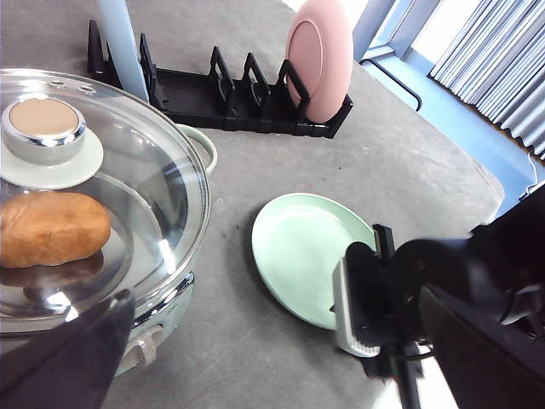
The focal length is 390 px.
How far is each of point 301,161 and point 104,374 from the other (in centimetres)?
57.5

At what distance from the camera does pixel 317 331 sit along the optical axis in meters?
0.454

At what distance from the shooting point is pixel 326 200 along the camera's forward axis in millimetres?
580

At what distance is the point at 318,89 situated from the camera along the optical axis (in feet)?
2.018

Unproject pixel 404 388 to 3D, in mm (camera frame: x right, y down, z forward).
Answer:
(87, 132, 278)

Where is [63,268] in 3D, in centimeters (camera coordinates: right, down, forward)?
(-19.4, 5.7, 34.3)

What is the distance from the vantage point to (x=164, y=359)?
37.0 cm

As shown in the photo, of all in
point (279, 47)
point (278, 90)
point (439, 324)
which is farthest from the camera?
point (279, 47)

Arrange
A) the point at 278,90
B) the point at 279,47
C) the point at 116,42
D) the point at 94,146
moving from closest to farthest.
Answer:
1. the point at 94,146
2. the point at 116,42
3. the point at 278,90
4. the point at 279,47

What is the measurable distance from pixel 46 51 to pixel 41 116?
42.4 centimetres

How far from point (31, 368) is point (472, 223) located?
2.525ft

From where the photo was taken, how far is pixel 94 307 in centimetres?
9.9

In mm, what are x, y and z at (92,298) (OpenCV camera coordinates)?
(-174, 86, 354)

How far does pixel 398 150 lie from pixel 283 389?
1.828ft

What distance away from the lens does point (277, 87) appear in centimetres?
73.1

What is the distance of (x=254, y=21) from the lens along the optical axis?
3.050 ft

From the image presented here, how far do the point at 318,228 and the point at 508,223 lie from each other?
0.332 meters

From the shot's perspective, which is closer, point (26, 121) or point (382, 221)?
point (26, 121)

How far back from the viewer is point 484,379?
8.1cm

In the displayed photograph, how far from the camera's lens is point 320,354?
436mm

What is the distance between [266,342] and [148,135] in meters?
0.249

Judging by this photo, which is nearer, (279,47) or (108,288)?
(108,288)
